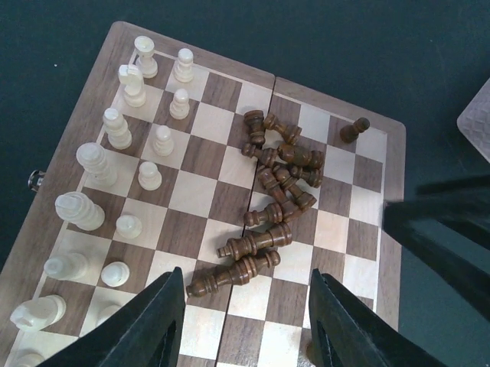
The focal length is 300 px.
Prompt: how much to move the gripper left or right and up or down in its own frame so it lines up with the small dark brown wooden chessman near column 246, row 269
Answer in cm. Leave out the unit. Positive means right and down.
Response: [-0.2, 6.9]

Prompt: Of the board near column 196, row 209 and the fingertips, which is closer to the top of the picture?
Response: the board near column 196, row 209

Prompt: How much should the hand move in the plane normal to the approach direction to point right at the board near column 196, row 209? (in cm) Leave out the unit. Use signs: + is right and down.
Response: [-3.9, 4.1]

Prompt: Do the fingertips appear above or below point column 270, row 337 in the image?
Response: above

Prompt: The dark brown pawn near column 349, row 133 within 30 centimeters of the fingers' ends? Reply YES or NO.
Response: YES

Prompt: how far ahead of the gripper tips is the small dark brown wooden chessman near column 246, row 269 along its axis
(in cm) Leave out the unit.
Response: 8.8

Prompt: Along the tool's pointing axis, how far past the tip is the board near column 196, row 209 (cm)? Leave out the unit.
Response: 12.0

